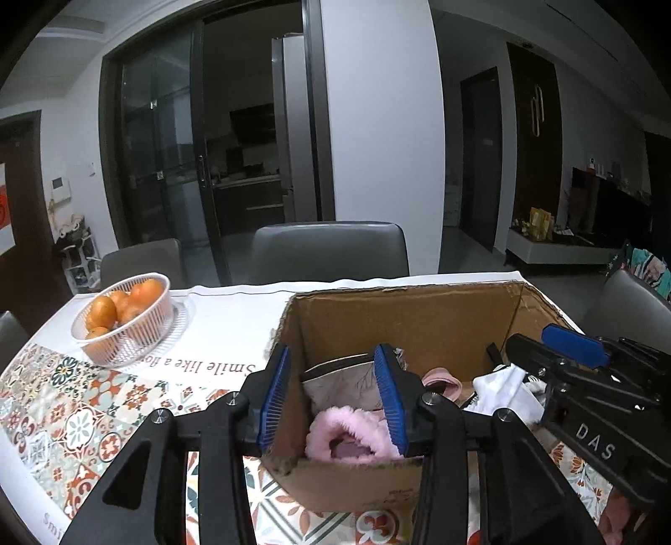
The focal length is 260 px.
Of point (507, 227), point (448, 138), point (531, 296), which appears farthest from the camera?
point (448, 138)

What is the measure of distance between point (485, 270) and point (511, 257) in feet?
1.138

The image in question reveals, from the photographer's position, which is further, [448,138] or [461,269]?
[448,138]

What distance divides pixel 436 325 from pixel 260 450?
206mm

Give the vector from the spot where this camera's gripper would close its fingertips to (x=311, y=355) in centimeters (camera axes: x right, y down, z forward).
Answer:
(-2.1, 3.5, 12.0)

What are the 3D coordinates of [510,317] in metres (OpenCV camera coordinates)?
(0.188, 0.034, 0.225)

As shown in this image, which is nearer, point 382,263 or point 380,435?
point 380,435

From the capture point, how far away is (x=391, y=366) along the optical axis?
0.326 ft

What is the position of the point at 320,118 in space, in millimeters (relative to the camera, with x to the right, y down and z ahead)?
(-60, -816, 1070)

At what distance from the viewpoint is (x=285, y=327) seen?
18.7 cm

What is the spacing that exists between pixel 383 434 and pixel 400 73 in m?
1.418

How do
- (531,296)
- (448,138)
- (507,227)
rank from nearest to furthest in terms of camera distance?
(531,296)
(507,227)
(448,138)

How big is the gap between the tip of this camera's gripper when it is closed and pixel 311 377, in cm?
10.1

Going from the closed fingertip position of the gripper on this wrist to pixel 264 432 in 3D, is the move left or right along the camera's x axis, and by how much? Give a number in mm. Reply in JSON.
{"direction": "left", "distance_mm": 21}

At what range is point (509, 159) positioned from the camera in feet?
6.041

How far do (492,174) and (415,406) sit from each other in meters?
3.054

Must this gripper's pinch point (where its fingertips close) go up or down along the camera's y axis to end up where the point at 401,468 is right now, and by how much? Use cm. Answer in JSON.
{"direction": "down", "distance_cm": 4.8}

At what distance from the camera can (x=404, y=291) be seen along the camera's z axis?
216mm

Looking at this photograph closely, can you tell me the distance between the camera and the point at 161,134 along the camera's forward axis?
1146 mm

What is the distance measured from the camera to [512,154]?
176.8 cm

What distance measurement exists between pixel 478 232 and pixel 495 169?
0.865 m

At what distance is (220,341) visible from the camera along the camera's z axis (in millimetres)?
401

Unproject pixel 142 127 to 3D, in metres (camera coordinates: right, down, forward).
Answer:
(-1.247, -1.037, 1.103)

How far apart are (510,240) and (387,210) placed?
1586 millimetres

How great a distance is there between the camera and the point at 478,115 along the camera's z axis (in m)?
2.200

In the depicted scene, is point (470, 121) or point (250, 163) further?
point (250, 163)

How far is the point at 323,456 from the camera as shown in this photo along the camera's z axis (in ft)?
0.535
